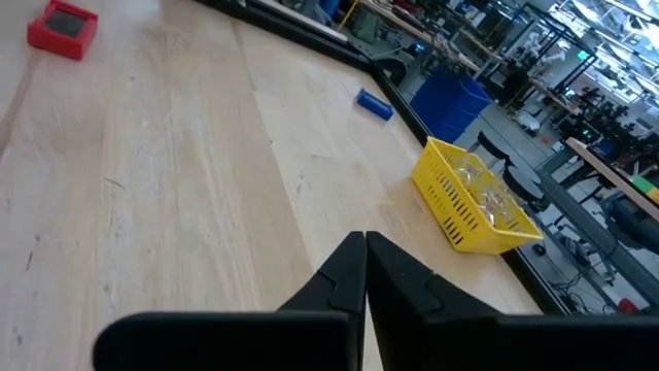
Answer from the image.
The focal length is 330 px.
**Question:** dist the point at column 574, row 160 to the point at column 607, row 165 in m? A rough figure will do. Reply in plain English.
**Answer:** As the crow flies, the point at column 574, row 160 to the point at column 607, row 165 is 0.2 m.

**Question:** Checking: how far is the point at column 510, row 127 from the point at column 287, row 281 in m? A rough figure will do. Reply in plain English.
**Answer:** The distance of the point at column 510, row 127 from the point at column 287, row 281 is about 4.8 m.

**Question:** what is distance of the point at column 510, row 127 to the camera
In m, please. A rough figure will do. Reply in plain English.
**Answer:** From the viewpoint of this photo, the point at column 510, row 127 is 4.3 m away.

